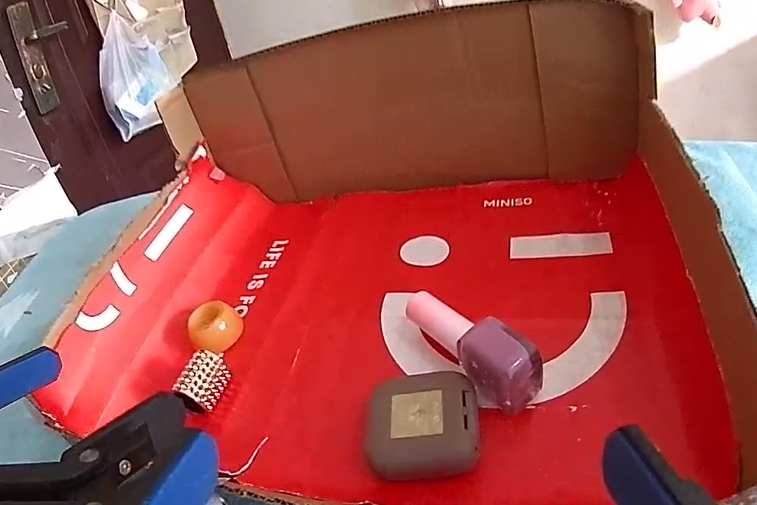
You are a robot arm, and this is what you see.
Would moving the orange ball at (217, 325) leftward in the camera view bring it horizontally closer to the purple nail polish bottle at (503, 364)? Answer: no
After spinning the image a full circle, would the orange ball at (217, 325) lie right or left of centre? Answer: left
